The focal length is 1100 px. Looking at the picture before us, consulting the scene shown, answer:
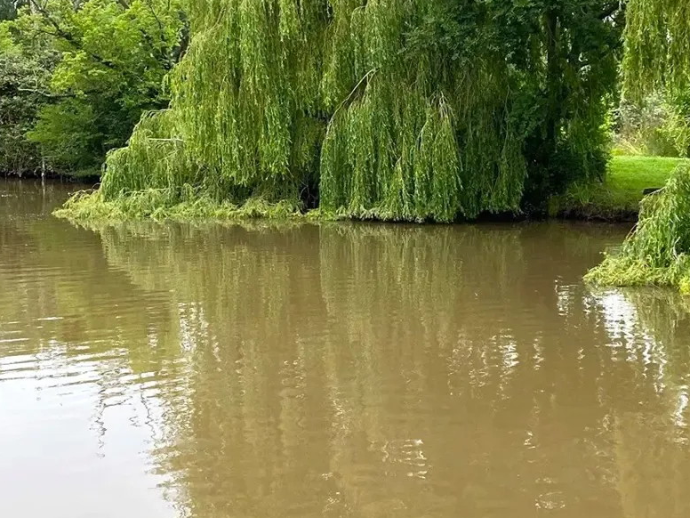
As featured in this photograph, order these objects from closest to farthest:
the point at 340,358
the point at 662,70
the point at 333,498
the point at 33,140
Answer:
the point at 333,498, the point at 340,358, the point at 662,70, the point at 33,140

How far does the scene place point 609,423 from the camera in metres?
7.51

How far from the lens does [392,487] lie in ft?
20.2

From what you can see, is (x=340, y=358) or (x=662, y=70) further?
(x=662, y=70)

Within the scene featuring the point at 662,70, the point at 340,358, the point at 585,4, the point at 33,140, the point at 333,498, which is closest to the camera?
the point at 333,498

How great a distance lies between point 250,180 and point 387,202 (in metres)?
3.21

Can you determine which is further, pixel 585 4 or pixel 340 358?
pixel 585 4

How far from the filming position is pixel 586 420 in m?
7.56

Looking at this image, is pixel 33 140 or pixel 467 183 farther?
pixel 33 140

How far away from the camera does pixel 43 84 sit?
33719 millimetres

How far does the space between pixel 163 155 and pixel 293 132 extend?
3.32 metres

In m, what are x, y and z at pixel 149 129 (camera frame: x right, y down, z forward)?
(-4.17, -2.76, 23.17)

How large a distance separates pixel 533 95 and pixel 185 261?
7502 millimetres

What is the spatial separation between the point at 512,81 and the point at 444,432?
14.0 meters

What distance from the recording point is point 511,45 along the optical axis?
765 inches

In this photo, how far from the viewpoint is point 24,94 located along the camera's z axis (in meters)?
34.6

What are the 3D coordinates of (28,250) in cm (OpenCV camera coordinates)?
(-498, -13, 1698)

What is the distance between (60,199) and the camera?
28.3 metres

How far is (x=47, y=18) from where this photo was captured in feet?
113

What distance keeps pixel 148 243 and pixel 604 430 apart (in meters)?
11.7

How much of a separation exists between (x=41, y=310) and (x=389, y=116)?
31.1ft

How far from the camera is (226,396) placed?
8172mm

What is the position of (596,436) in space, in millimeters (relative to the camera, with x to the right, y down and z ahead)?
(1585, 1124, 7181)
